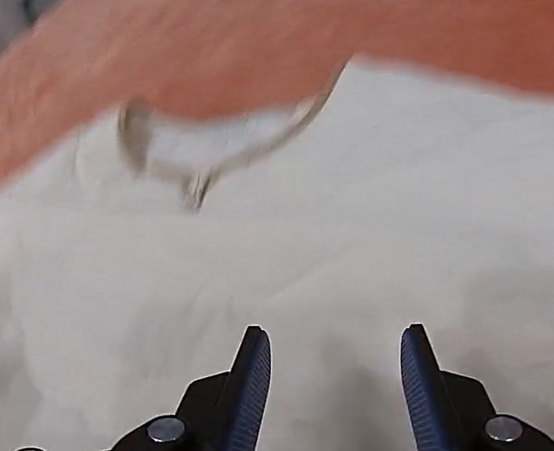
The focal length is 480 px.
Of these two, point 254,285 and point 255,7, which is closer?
point 254,285

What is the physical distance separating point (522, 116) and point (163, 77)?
356 mm

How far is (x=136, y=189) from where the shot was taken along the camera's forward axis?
0.314 meters

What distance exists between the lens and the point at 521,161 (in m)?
0.214

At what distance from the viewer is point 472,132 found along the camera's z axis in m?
0.237

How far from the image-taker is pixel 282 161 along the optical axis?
0.929 ft

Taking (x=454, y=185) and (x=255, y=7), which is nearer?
(x=454, y=185)

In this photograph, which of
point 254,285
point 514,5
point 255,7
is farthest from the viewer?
point 255,7

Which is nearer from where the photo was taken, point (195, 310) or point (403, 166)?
point (195, 310)

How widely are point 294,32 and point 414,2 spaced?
4.95 inches

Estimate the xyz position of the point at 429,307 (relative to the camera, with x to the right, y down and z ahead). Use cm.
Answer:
(5.8, 3.2, 17.6)

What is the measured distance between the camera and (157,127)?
37.4 centimetres

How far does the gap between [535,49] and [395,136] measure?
179 millimetres

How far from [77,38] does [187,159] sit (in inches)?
20.19

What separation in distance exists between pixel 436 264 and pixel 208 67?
343 mm

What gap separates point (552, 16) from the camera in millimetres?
356

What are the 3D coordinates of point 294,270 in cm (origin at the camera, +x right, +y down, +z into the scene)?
(0.7, 1.8, 19.9)

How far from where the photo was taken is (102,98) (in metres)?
0.483

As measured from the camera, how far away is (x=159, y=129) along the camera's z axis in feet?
1.220

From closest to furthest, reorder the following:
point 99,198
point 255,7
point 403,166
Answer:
1. point 403,166
2. point 99,198
3. point 255,7

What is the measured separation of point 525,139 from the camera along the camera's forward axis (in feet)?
0.732

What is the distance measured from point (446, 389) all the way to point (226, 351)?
108 mm

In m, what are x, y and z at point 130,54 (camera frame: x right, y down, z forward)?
(-0.183, -0.206, 0.549)
